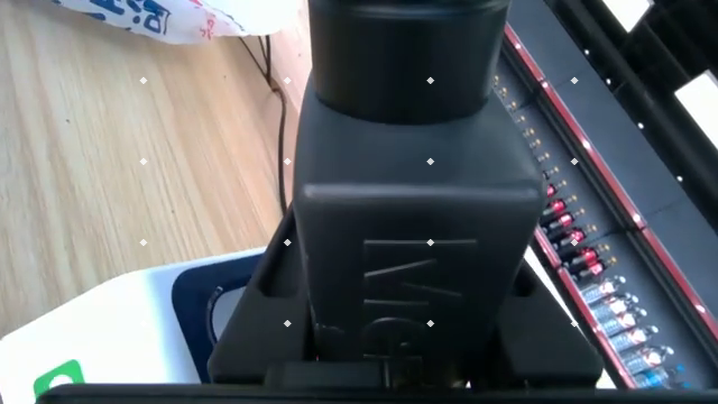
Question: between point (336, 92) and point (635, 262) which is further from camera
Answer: That's point (635, 262).

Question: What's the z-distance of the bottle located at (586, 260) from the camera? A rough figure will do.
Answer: The depth is 1.63 m.

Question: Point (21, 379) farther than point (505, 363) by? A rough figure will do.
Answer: Around 0.03 m, I think.

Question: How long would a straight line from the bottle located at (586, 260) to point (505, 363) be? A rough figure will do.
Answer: 1.86 m

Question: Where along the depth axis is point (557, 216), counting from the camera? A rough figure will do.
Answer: Depth: 1.69 m.

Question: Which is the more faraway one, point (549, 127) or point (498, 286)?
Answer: Point (549, 127), I'd say.

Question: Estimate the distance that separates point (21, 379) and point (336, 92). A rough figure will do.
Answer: Best guess: 0.12 m.

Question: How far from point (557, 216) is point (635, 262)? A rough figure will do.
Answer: They're about 0.38 m apart.

